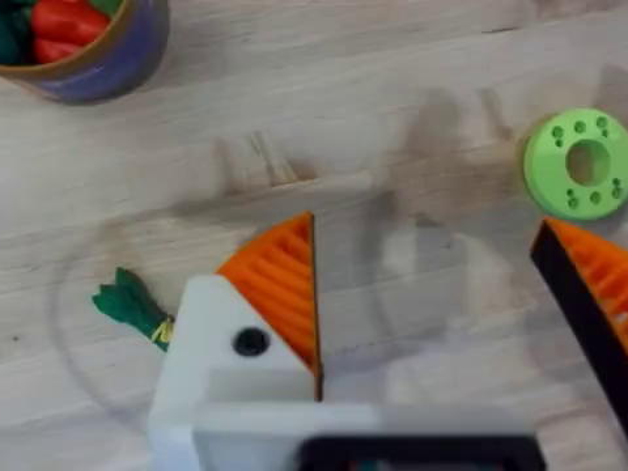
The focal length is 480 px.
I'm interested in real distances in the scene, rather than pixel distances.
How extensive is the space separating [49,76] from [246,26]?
0.167 m

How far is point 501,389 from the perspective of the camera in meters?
0.388

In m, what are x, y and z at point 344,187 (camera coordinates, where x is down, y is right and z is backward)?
(-0.040, 0.025, -0.395)

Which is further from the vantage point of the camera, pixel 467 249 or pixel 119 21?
pixel 467 249

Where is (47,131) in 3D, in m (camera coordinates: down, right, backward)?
(-0.083, -0.213, -0.380)

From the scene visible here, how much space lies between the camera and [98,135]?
1.256ft

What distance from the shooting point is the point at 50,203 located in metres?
0.373

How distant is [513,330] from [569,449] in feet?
0.346

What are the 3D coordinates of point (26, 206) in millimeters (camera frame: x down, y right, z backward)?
(-23, -225, -371)

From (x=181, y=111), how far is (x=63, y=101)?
0.090 metres

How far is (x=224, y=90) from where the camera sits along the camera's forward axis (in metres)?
0.397

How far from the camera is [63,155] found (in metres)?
0.378

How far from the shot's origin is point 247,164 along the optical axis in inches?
15.38

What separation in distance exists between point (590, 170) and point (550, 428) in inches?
8.75

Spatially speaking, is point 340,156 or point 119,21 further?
point 340,156

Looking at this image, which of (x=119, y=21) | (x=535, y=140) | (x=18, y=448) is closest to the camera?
(x=119, y=21)

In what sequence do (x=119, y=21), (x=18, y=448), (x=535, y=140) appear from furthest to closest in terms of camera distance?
1. (x=535, y=140)
2. (x=18, y=448)
3. (x=119, y=21)

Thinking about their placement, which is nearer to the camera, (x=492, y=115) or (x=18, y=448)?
(x=18, y=448)

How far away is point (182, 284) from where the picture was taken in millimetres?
374

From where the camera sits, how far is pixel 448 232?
39.9cm

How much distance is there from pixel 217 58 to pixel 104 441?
316 mm

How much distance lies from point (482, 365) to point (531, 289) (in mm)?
77

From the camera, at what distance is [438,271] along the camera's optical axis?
394 millimetres
